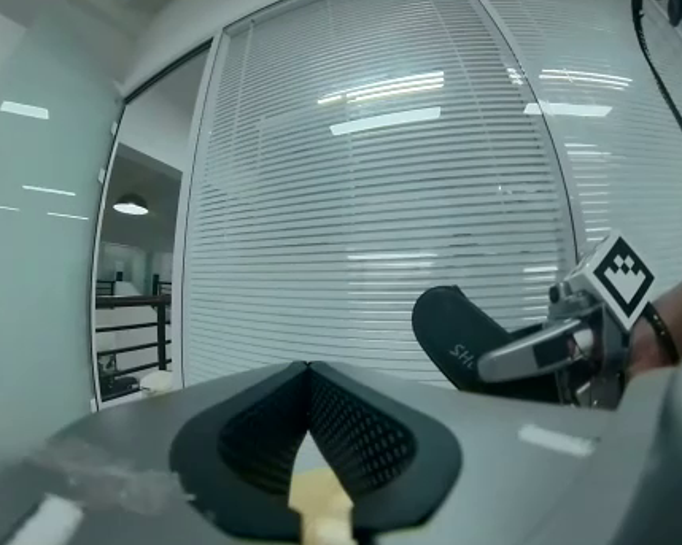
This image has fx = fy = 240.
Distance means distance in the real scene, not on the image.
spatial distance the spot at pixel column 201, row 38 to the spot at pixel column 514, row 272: 62 in.
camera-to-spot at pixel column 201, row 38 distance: 28 in.
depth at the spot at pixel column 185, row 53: 30 in.
